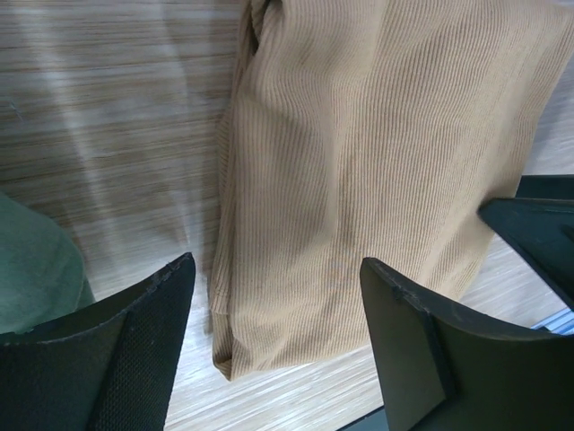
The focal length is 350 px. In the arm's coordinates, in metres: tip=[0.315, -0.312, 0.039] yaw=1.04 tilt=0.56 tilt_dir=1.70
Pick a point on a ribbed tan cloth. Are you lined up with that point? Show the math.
Ribbed tan cloth: at (383, 116)
Spot straight below the gripper: (279, 260)
Offset right in the picture ≈ 0.048 m
Offset up in the picture ≈ 0.055 m
Picture right, in the arm's axes = (cos(yaw), sin(yaw)) = (cos(1.04), sin(1.04)) = (0.506, 0.862)
Picture up, in the arm's axes = (-sin(yaw), cos(yaw)) = (-0.862, 0.506)
Move = offset right · picture right + offset up · picture up = 0.048 · (0.506, 0.862) + 0.055 · (-0.862, 0.506) = (-0.023, 0.069) m
Target = tip + move = (0.315, -0.312) + (-0.023, 0.069) = (0.292, -0.243) m
Distance to move = √((-0.023)² + 0.069²) = 0.073 m
Lined up (within 0.02 m)? 0.073 ≥ 0.02, so no
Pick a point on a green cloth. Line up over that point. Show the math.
Green cloth: at (45, 286)
Spot straight below the gripper: (279, 260)
Offset right in the picture ≈ -0.080 m
Offset up in the picture ≈ 0.023 m (measured in the arm's xy plane; from this camera angle, the point appears below the landing spot)
Picture right, in the arm's axes = (cos(yaw), sin(yaw)) = (cos(1.04), sin(1.04)) = (0.506, 0.862)
Picture up, in the arm's axes = (-sin(yaw), cos(yaw)) = (-0.862, 0.506)
Move = offset right · picture right + offset up · picture up = -0.080 · (0.506, 0.862) + 0.023 · (-0.862, 0.506) = (-0.060, -0.057) m
Target = tip + move = (0.315, -0.312) + (-0.060, -0.057) = (0.255, -0.369) m
Distance to move = √((-0.060)² + (-0.057)²) = 0.083 m
Lined up before moving (within 0.02 m)? 0.083 ≥ 0.02, so no
